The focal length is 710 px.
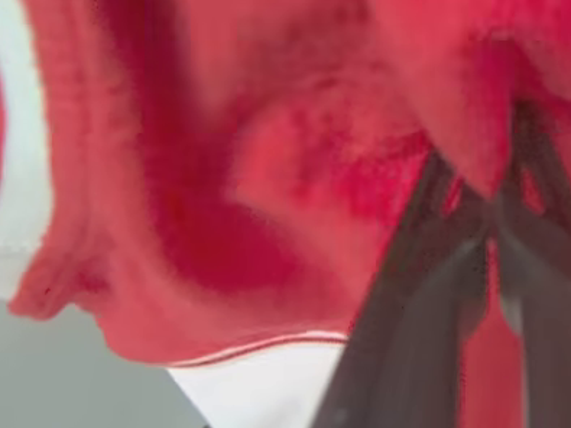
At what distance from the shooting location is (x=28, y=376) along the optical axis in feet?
1.401

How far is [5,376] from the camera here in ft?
1.412

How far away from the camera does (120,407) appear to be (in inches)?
16.21

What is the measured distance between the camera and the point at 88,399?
1.367 ft
